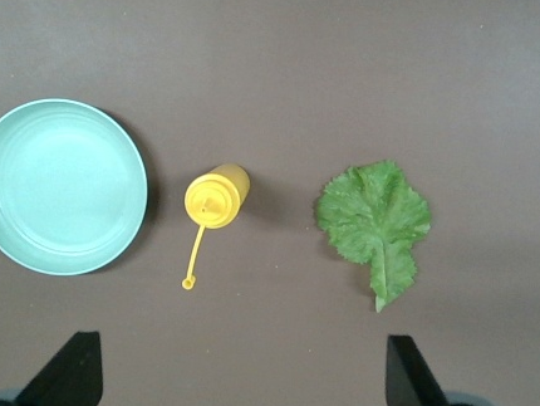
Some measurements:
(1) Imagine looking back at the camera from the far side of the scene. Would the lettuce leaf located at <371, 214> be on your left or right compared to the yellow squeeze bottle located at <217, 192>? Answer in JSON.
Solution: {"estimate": "left"}
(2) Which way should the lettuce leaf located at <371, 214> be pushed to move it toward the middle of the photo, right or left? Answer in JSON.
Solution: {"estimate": "left"}
